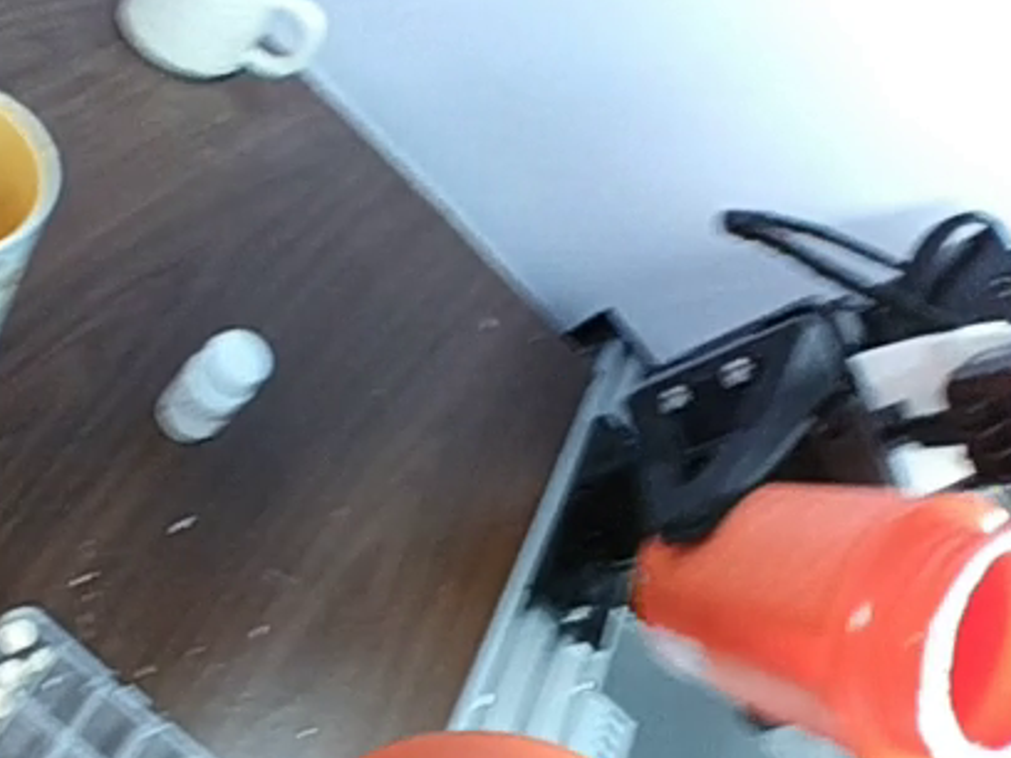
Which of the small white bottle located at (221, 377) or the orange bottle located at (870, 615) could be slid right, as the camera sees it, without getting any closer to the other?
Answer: the orange bottle
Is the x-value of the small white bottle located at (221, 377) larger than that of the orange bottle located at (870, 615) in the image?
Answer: no
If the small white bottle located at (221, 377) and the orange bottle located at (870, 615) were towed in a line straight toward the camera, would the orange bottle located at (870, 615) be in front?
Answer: yes
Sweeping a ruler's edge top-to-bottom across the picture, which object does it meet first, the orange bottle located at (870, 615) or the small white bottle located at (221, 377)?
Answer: the small white bottle
